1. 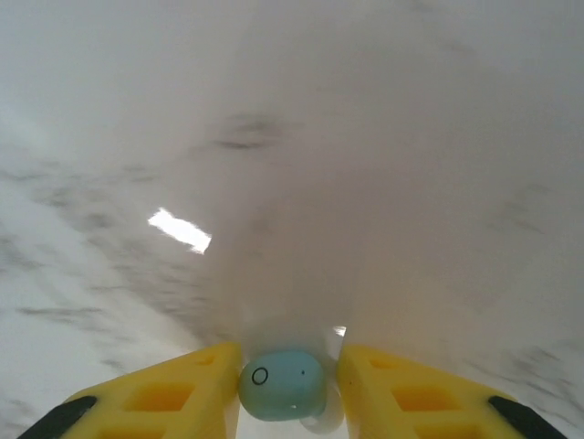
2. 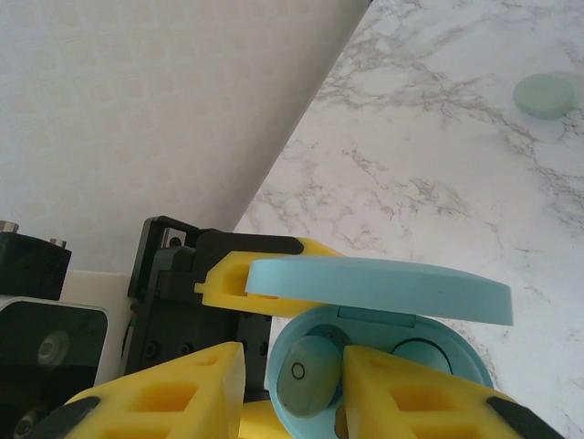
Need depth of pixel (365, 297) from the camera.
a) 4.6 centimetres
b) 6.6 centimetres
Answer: b)
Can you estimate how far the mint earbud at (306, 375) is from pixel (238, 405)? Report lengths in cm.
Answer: 1.8 centimetres
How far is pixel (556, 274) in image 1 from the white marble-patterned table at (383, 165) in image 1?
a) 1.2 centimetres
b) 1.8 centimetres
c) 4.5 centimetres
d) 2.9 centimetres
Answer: c)
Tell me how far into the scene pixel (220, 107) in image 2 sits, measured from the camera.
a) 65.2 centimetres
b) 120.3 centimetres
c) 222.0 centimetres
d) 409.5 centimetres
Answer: a)
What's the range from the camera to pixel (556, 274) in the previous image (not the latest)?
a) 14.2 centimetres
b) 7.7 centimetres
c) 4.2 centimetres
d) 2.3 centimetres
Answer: b)
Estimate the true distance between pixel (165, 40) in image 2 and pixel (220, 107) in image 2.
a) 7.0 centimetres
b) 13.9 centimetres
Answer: b)
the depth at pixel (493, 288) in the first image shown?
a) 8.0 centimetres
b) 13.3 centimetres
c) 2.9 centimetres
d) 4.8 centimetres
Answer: a)
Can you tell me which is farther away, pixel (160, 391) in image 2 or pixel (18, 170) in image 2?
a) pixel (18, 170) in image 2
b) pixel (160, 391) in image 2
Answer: a)
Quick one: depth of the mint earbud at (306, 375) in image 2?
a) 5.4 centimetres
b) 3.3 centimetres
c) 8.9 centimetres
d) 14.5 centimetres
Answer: c)
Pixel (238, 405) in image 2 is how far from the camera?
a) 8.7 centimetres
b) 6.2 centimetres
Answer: a)
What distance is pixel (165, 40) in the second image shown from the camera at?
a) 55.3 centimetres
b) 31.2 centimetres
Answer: a)
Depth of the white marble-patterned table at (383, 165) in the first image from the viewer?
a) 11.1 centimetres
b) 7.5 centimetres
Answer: b)
